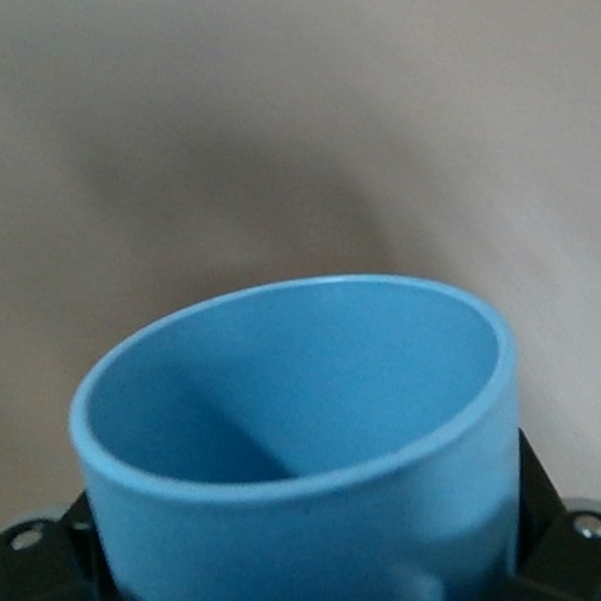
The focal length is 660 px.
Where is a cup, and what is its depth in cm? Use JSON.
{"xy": [297, 446], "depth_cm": 16.0}
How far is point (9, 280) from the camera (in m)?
0.21
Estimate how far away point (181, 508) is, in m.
0.09
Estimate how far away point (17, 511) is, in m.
0.21
